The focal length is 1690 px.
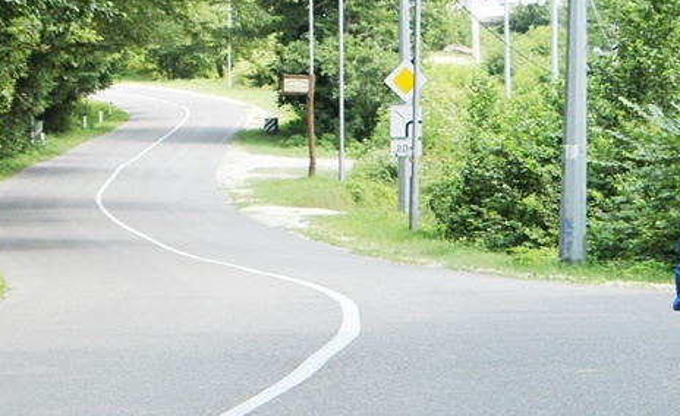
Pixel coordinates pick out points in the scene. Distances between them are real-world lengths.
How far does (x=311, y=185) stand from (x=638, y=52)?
25.5 metres

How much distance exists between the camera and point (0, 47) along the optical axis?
27780 millimetres

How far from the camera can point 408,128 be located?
40159 mm

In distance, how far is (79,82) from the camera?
75.0 metres

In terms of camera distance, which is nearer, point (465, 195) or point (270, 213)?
point (465, 195)

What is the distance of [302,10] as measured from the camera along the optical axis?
3080 inches

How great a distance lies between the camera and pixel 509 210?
3564cm

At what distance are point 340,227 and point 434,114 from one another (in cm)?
2574

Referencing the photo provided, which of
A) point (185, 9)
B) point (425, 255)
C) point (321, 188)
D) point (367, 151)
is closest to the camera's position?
point (425, 255)

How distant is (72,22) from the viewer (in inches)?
1121

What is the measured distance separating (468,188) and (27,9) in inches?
538

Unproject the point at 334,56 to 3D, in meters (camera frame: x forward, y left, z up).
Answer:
(74.54, 0.22, 6.68)

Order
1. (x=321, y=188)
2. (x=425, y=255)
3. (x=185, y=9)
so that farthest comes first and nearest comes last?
(x=321, y=188)
(x=185, y=9)
(x=425, y=255)

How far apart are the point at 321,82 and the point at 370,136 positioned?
159 inches

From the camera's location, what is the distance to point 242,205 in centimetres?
5090

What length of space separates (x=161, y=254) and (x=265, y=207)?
782 inches

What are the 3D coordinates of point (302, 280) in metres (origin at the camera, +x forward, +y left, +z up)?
(22.82, 0.50, -0.98)

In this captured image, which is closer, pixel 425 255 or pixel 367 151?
pixel 425 255

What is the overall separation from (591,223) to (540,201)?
491 cm

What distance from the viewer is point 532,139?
35.6 metres

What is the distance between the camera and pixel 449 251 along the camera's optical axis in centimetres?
3305

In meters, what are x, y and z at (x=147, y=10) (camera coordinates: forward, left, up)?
(41.37, 4.67, 4.79)
